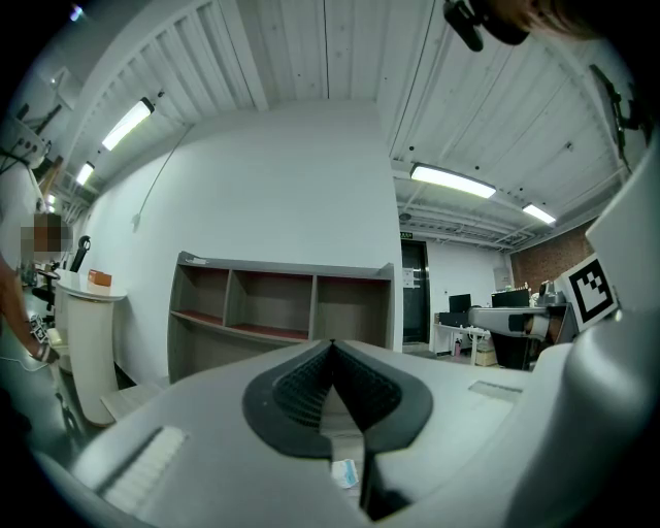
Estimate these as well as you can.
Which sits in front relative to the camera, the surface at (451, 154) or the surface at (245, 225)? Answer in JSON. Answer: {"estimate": "surface at (245, 225)"}
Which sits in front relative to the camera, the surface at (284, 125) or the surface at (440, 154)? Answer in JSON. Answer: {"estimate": "surface at (284, 125)"}
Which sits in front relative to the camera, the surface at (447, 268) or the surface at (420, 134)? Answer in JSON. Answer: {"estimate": "surface at (420, 134)"}
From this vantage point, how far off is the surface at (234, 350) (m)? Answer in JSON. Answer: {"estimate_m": 0.52}
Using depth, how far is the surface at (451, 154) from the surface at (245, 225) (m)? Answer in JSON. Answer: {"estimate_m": 2.31}
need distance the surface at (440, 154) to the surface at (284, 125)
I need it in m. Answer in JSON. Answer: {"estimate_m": 1.54}
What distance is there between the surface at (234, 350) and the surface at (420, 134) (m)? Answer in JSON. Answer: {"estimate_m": 2.31}
